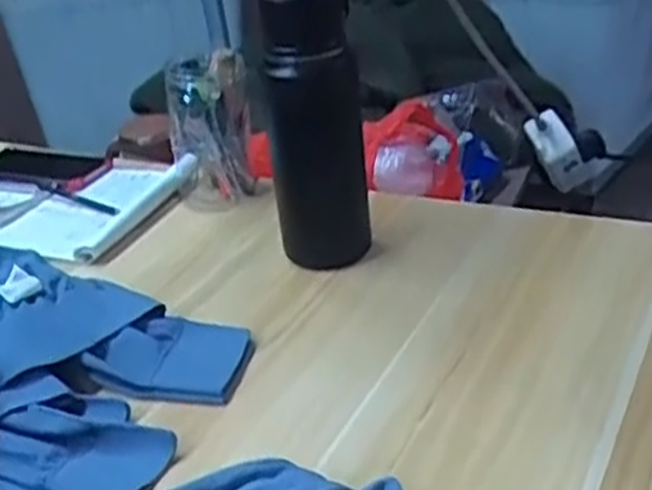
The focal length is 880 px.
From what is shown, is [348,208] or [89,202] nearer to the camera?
[348,208]

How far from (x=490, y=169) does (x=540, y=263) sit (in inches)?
19.66

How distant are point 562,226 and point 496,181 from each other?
54.4 cm

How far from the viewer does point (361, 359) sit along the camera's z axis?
2.399 feet

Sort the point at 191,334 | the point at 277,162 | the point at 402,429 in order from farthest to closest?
the point at 277,162 → the point at 191,334 → the point at 402,429

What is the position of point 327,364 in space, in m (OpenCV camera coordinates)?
(0.002, 0.100, 0.732)

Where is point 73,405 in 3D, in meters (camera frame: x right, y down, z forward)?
(-0.181, 0.115, 0.630)

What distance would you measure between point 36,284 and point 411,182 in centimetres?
48.1

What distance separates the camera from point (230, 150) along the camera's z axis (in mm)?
917

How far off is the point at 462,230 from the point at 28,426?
452 mm

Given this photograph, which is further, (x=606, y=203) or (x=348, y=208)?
(x=606, y=203)

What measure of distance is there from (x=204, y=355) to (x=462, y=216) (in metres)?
0.314

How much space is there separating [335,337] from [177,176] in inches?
11.70

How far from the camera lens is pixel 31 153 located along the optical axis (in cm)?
110.4

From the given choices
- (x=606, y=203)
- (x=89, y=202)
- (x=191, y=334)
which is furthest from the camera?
(x=606, y=203)

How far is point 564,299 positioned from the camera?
85.8 centimetres

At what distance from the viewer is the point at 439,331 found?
678mm

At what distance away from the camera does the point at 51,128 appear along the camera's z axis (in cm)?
236.1

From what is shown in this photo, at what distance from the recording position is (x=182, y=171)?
93.5cm

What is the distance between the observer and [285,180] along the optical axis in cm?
77.9

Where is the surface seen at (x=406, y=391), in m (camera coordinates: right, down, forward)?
(0.057, 0.104, 0.625)

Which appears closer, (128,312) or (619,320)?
(128,312)

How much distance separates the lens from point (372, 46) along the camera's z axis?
46.79 inches
